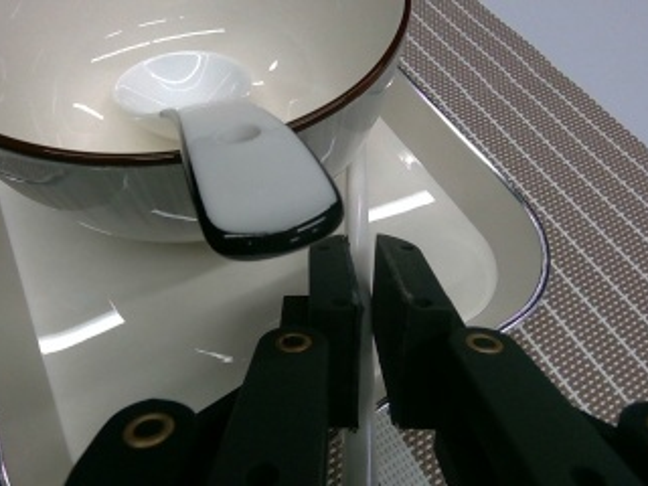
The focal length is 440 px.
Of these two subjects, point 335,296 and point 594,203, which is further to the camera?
point 594,203

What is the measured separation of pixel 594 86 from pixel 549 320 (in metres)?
0.125

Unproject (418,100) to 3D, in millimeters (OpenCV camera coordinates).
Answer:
(34, -51, 158)

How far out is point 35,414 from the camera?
0.106 metres

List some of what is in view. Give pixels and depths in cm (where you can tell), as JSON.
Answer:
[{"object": "thin white stick", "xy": [355, 203]}, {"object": "plate", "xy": [523, 252], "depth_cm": 13.5}, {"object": "bowl", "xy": [53, 88], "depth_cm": 12.6}, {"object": "white ceramic spoon", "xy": [248, 171], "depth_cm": 5.7}, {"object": "placemat", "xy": [624, 203], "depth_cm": 16.5}]

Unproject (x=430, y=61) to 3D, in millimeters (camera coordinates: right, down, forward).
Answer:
(48, -82, 198)

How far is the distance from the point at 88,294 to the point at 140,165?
7.3 cm

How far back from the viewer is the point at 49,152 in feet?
0.242

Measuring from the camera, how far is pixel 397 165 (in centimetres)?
16.3

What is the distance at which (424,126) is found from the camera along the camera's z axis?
0.522 ft

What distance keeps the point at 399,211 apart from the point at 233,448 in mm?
114

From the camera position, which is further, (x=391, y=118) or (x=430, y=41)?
(x=430, y=41)

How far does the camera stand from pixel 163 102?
0.475ft

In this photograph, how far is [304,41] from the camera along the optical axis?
141mm

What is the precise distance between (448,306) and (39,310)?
0.115 metres

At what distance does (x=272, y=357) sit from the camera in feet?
0.219

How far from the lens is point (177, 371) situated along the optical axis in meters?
0.120

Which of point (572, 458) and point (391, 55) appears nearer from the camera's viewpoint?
point (572, 458)
